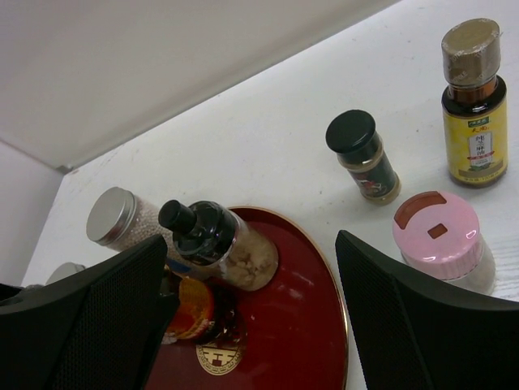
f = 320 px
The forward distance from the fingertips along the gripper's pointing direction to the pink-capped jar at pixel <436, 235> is 20 mm.
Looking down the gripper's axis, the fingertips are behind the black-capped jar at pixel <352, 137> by 116 mm.
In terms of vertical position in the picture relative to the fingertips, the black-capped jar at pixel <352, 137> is further up.
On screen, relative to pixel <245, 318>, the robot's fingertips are higher.
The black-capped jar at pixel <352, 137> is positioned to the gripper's right.
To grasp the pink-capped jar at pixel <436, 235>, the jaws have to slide right.
